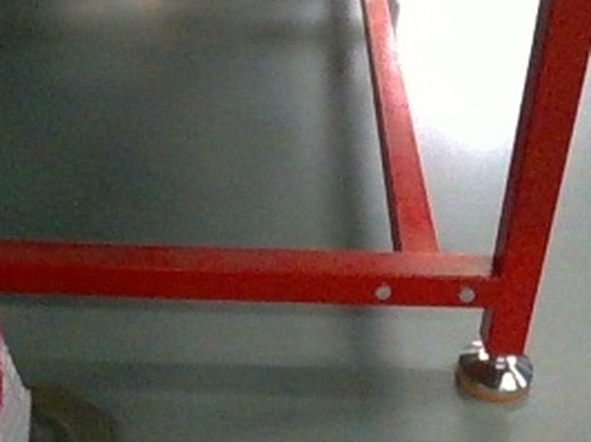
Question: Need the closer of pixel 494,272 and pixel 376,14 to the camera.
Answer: Pixel 494,272, I think.

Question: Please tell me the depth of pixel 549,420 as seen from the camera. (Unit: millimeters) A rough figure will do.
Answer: Maybe 899 mm.

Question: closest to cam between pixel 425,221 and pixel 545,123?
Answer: Pixel 545,123 is closer.

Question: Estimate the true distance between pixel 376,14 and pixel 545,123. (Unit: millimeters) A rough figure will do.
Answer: roughly 780 mm

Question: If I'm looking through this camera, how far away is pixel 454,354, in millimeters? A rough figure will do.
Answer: Roughly 978 mm from the viewpoint.

